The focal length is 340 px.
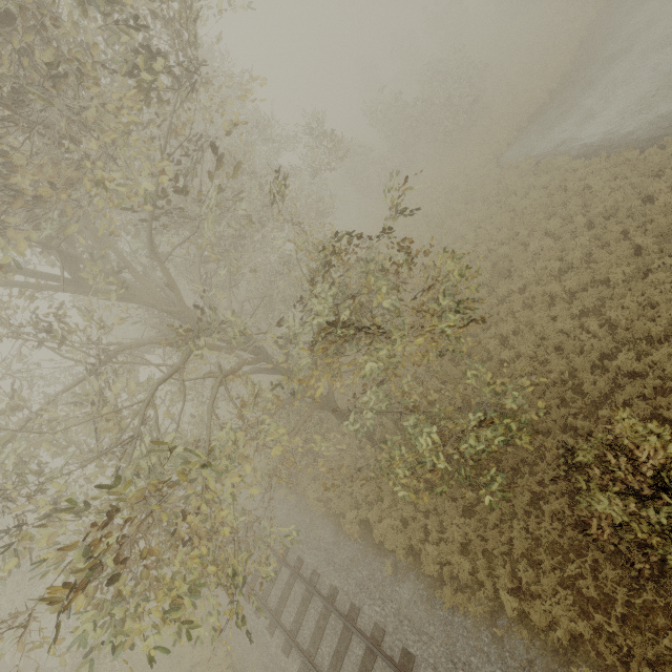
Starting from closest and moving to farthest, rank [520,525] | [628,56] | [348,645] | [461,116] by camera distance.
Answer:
[520,525] < [348,645] < [628,56] < [461,116]

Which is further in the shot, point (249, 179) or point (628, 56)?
point (628, 56)

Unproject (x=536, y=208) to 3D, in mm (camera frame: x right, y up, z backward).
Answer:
(9451, 6028, -15875)

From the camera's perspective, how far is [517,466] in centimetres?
1032

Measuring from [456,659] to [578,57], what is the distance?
31374mm

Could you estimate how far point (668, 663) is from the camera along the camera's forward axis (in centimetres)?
655

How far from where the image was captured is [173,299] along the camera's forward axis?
1043 centimetres

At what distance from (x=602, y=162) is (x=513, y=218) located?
3.90 meters

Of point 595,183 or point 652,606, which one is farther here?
point 595,183

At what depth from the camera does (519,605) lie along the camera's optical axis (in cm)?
847

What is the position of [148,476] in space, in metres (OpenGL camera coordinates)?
(-3.33, -2.49, -5.97)

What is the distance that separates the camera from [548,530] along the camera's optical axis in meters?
8.94

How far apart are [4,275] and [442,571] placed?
43.3 ft

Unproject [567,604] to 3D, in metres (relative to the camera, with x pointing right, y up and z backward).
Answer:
(5.46, -6.33, -7.93)

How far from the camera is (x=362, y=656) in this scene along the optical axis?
9516 mm

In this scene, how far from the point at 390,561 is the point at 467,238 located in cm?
1506

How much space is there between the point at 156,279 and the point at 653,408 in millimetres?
14906

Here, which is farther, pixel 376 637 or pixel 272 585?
pixel 272 585

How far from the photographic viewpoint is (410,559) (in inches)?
419

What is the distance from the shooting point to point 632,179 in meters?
13.1

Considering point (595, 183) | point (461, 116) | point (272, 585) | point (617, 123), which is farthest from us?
point (461, 116)

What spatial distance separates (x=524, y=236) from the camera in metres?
15.2

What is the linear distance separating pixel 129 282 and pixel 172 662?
17238mm
